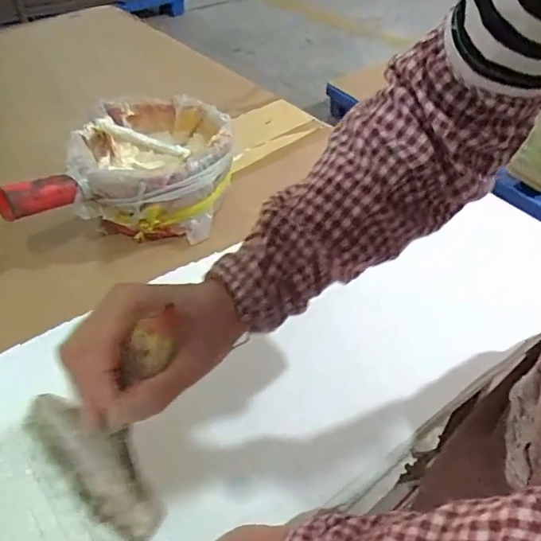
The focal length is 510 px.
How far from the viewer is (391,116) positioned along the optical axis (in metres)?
0.355

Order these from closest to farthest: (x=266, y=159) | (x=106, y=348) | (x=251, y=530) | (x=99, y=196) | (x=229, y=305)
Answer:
(x=106, y=348) → (x=229, y=305) → (x=251, y=530) → (x=99, y=196) → (x=266, y=159)

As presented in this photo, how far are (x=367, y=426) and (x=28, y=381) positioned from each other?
0.310 meters

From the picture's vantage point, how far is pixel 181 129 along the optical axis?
728 mm

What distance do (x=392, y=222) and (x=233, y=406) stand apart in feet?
0.712

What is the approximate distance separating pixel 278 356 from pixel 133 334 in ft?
0.698

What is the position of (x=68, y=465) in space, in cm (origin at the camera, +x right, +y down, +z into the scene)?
(-14.0, 13.6, 35.3)

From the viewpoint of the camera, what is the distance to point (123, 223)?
63.2 centimetres

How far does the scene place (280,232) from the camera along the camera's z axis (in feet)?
1.110

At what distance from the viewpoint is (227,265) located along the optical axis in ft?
1.105

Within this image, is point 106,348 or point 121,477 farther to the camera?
point 121,477

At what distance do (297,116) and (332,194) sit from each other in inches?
23.68

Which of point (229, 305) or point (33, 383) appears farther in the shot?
point (33, 383)

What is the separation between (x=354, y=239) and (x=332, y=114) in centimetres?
235.2

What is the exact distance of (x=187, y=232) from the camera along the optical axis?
646 millimetres

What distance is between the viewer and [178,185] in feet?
1.943

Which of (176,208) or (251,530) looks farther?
(176,208)

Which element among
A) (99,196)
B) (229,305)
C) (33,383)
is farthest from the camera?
(99,196)

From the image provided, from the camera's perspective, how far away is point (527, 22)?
0.869 ft

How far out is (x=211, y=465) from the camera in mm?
411

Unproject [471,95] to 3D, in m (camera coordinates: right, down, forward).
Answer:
(0.130, -0.113, 0.329)

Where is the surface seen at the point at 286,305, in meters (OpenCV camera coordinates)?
(0.011, 0.023, 0.336)

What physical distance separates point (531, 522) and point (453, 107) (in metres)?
0.250
